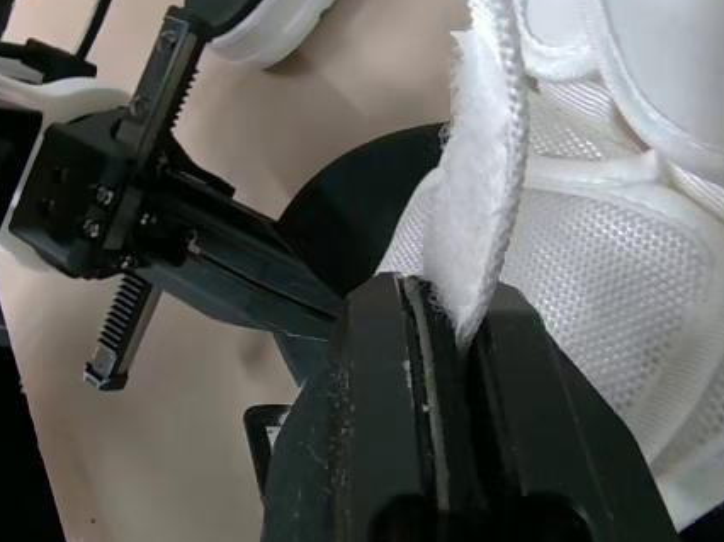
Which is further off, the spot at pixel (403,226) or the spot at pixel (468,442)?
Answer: spot at pixel (403,226)
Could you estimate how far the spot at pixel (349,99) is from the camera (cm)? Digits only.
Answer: 26.1
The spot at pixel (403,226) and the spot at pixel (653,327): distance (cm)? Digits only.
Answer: 6.4
